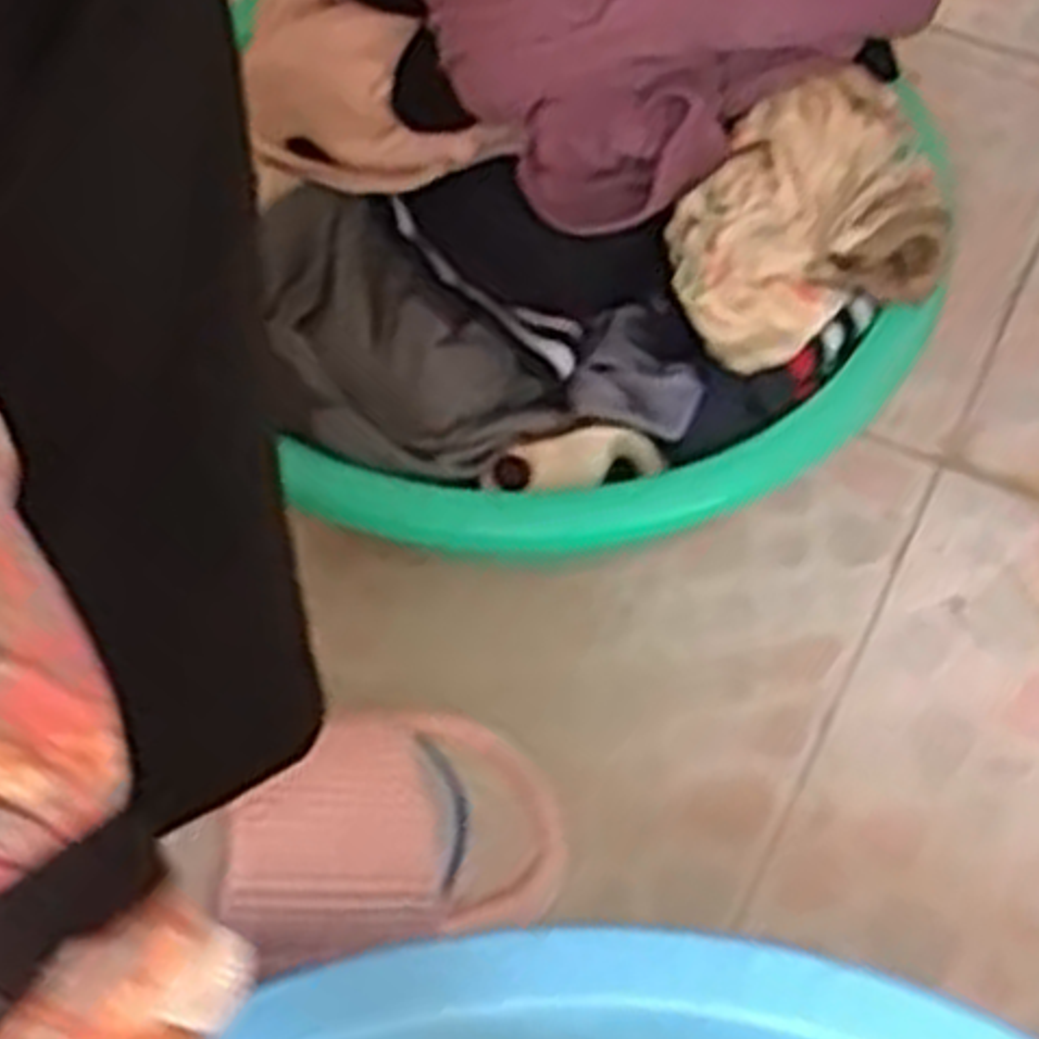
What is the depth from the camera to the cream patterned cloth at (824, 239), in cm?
66.2
